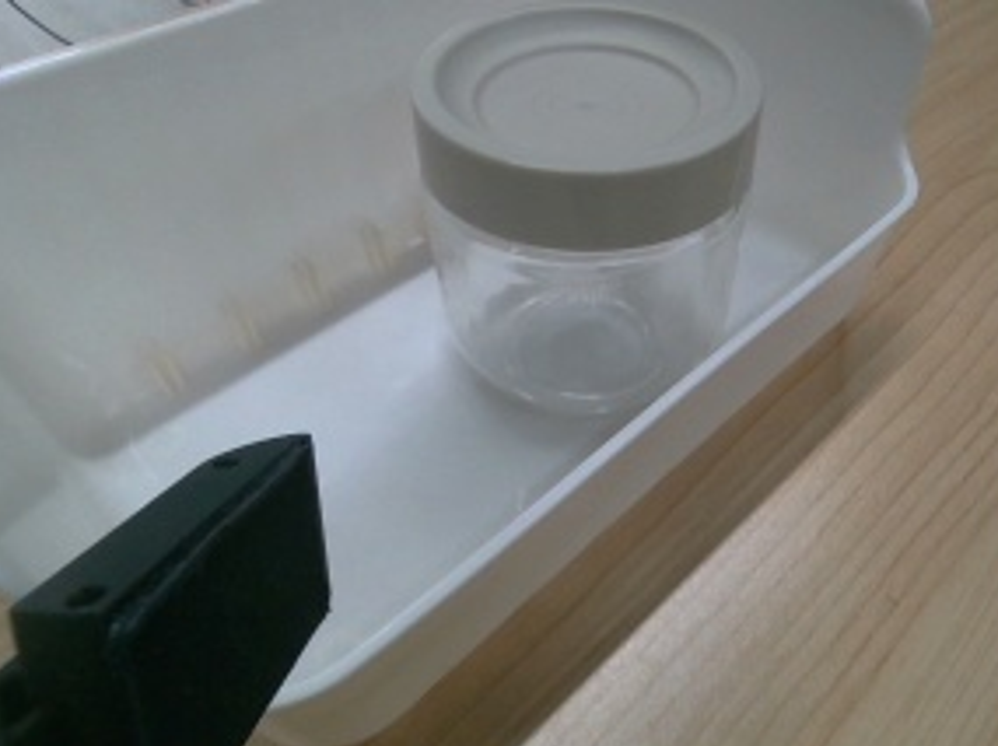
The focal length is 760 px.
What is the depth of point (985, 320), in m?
0.26
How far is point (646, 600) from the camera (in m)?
0.19
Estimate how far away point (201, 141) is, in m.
0.20
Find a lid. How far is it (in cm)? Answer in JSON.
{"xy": [590, 106], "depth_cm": 17.4}
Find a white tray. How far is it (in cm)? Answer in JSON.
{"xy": [152, 288], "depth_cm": 20.5}
